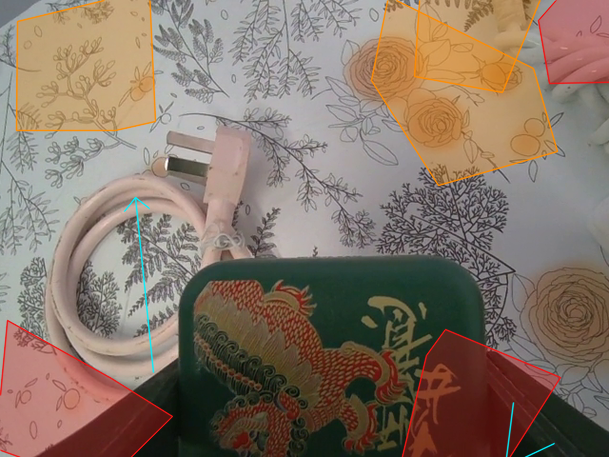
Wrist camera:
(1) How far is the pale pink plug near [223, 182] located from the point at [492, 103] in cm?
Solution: Approximately 13.2 cm.
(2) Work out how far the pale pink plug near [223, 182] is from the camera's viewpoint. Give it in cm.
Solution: Somewhere near 17.4 cm.
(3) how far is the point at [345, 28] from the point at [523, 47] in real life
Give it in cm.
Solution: 9.3 cm
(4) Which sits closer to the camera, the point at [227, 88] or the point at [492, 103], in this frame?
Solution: Pretty sure it's the point at [492, 103].
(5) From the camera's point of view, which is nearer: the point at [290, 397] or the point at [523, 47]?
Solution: It's the point at [290, 397].
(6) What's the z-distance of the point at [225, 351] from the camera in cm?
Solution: The camera is 7.5 cm from the point at [225, 351].
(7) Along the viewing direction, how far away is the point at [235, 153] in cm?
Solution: I'd say 17.3 cm.
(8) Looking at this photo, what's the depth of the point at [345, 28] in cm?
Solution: Its depth is about 22.3 cm.
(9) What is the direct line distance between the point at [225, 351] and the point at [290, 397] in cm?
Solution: ~1.4 cm
